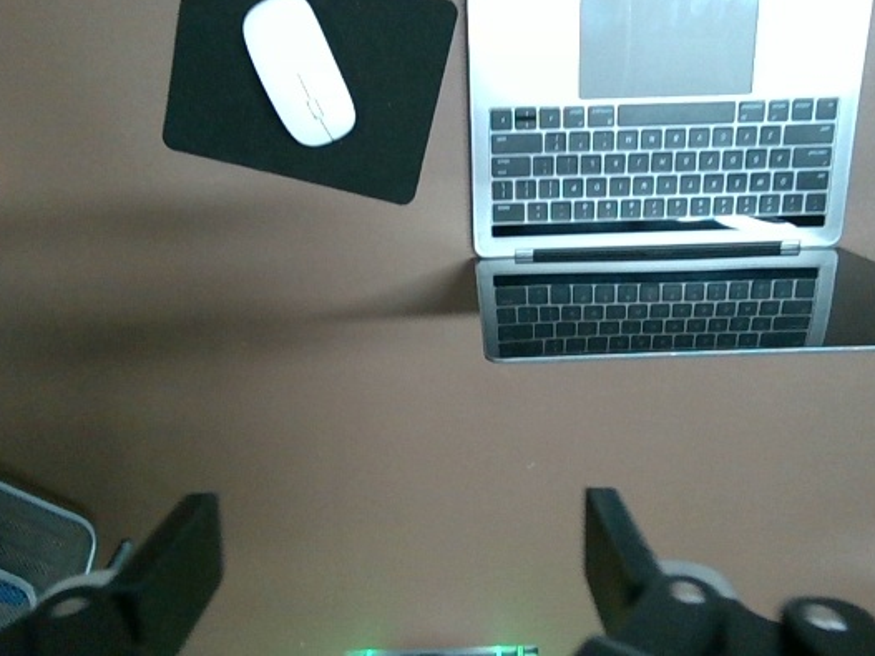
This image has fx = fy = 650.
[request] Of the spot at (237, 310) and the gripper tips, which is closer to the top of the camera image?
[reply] the spot at (237, 310)
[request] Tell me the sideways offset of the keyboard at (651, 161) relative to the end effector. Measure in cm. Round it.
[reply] 17 centimeters right
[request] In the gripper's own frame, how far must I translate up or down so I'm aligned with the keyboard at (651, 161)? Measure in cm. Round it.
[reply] 11 centimeters up
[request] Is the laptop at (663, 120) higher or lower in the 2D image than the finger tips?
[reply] higher
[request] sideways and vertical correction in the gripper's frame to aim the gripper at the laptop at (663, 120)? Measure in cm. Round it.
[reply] 18 centimeters right, then 14 centimeters up
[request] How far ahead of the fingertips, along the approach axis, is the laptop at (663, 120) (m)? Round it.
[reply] 0.35 meters
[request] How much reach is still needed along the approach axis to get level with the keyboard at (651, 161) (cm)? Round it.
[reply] 35 centimeters
